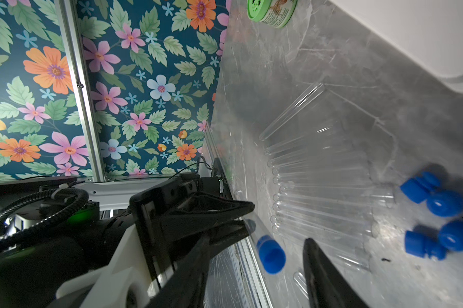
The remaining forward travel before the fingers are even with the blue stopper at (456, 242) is 0.9 centimetres.
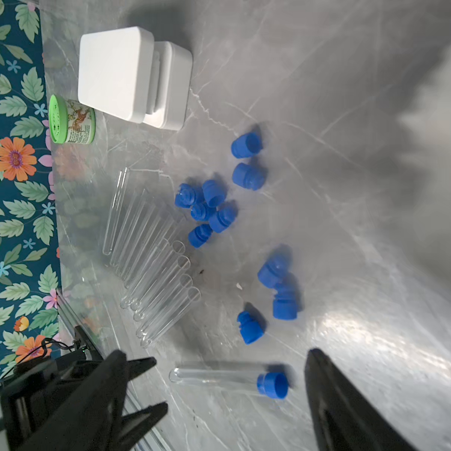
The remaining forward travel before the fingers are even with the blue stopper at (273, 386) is 4.8 centimetres.
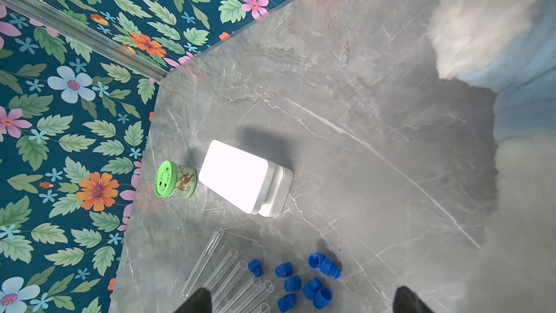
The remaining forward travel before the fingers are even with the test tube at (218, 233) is 23.0 centimetres.
